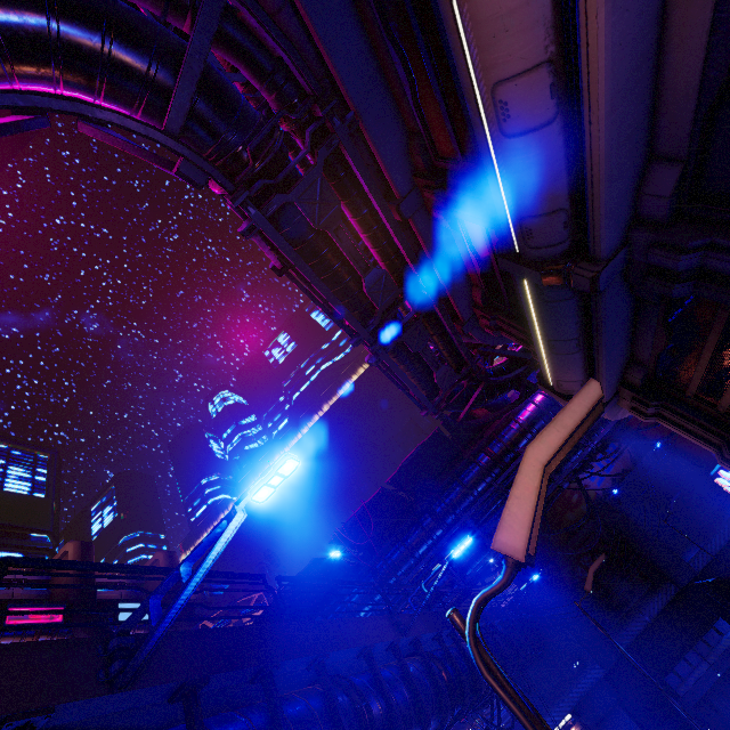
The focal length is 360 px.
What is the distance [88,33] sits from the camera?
187 inches

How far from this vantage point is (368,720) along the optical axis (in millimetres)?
7270

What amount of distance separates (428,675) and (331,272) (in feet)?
37.0

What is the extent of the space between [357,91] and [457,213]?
3.08m

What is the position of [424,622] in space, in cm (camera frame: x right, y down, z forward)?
(197, 845, 1199)

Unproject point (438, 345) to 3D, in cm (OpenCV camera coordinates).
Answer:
(251, -68, 1245)

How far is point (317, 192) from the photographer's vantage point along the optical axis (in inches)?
275

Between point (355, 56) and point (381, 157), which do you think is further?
point (381, 157)

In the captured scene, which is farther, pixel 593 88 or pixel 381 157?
pixel 381 157

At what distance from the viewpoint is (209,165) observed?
575 centimetres

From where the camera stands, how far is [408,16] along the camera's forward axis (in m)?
5.58

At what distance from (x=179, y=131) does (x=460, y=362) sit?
10.7 m

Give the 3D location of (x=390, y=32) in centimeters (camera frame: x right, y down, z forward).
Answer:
(42, -550, 604)

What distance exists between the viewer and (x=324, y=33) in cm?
597

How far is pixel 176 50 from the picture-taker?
536 cm

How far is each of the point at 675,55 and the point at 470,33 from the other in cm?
197

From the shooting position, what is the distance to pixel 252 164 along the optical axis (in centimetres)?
613

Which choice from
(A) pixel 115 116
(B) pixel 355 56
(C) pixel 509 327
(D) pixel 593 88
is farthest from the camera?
(C) pixel 509 327

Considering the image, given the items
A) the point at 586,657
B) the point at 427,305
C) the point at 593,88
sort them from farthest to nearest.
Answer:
the point at 586,657 → the point at 427,305 → the point at 593,88

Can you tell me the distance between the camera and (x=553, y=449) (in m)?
2.47

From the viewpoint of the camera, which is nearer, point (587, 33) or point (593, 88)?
point (587, 33)

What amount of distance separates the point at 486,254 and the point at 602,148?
5.73m

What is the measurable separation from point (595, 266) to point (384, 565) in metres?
21.5
